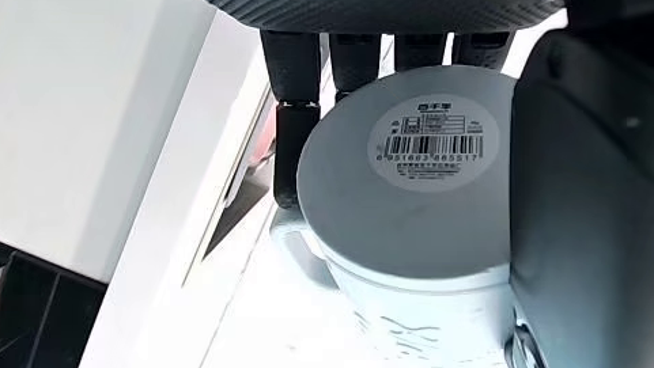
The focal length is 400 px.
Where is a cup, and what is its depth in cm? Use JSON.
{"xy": [407, 200], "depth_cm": 8.4}
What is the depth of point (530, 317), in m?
0.070
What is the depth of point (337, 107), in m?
0.109
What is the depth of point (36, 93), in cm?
34.8
